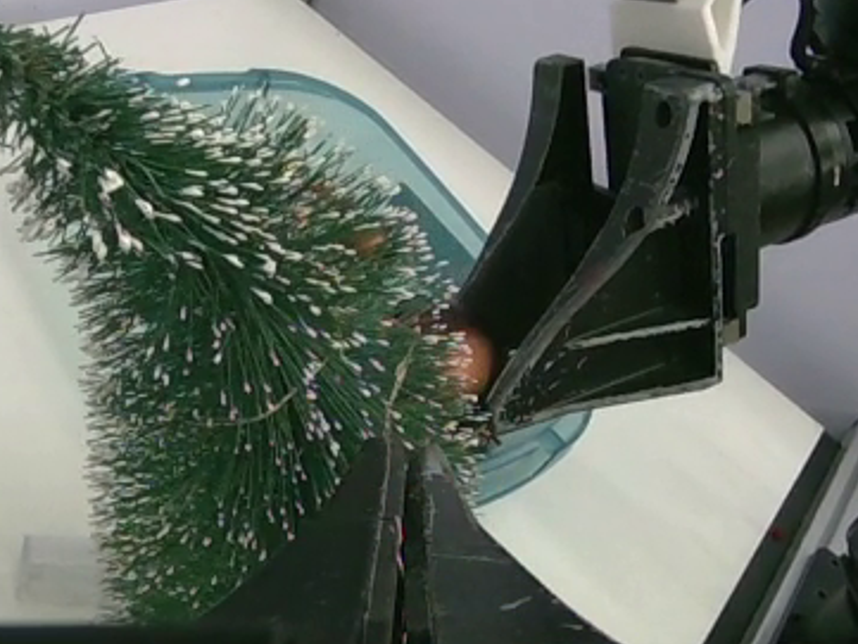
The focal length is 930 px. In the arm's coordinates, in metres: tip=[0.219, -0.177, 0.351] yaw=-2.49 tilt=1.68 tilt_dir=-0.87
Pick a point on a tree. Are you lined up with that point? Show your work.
Tree: at (295, 369)
Spot straight below the gripper: below the image
Offset right in the image ≈ -0.019 m
Offset up in the image ≈ 0.017 m
Image right, in the arm's axes = (cos(yaw), sin(yaw)) = (cos(-2.49), sin(-2.49)) = (-0.795, -0.606)
Image up, in the arm's axes = (-sin(yaw), cos(yaw)) = (0.606, -0.795)
Move = offset right * image right + offset up * image up = -0.019 * (-0.795, -0.606) + 0.017 * (0.606, -0.795) = (0.025, -0.002) m
New position = tip + move = (0.219, -0.177) + (0.025, -0.002) = (0.244, -0.179) m
Length of the move = sqrt(0.025^2 + (-0.002)^2) = 0.025 m
Lined up (within 0.02 m)? 0.025 >= 0.02, so no
